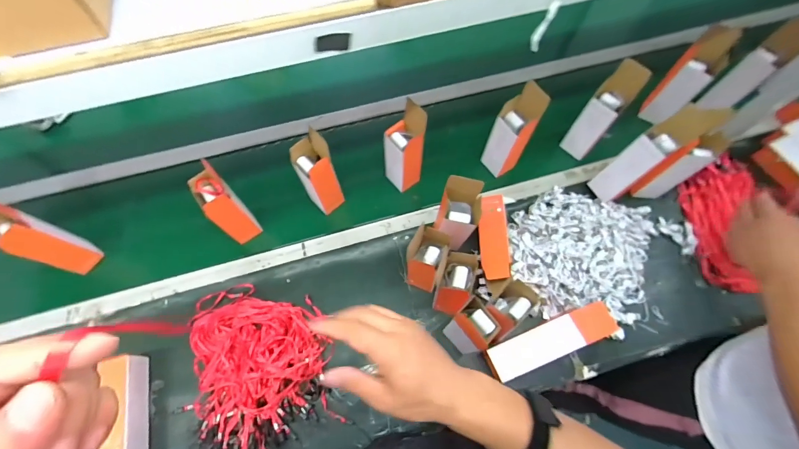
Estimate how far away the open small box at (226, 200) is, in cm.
74.6
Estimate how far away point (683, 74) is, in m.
0.819
